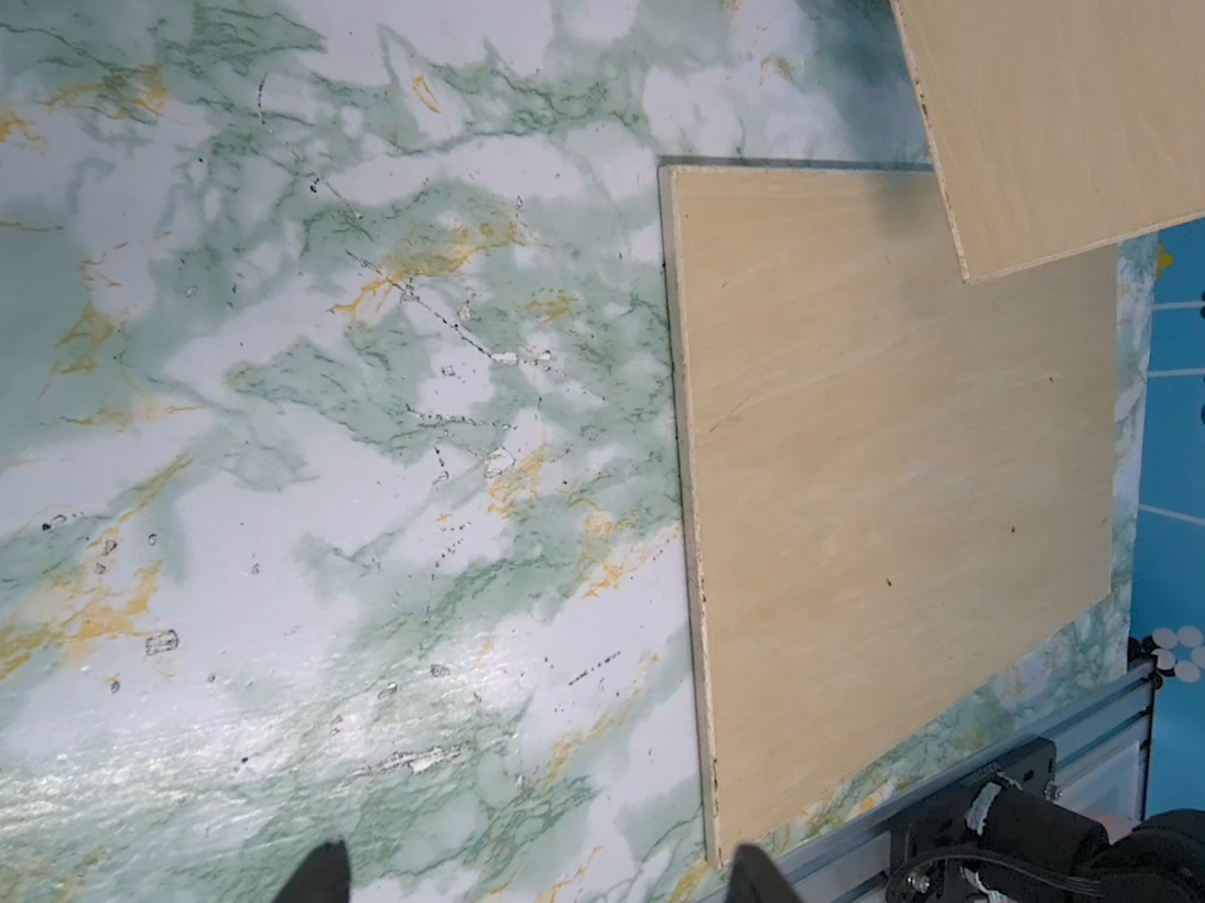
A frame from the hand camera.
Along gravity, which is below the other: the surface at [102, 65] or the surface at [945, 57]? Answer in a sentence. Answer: The surface at [102, 65] is lower.
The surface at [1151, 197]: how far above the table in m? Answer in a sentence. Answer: Its height is 0.117 m.
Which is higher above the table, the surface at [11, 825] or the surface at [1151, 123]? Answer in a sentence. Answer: The surface at [1151, 123] is higher.
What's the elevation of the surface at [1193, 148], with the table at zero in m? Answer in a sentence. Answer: Its height is 0.130 m.
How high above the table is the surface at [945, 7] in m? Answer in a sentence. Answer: Its height is 0.068 m.
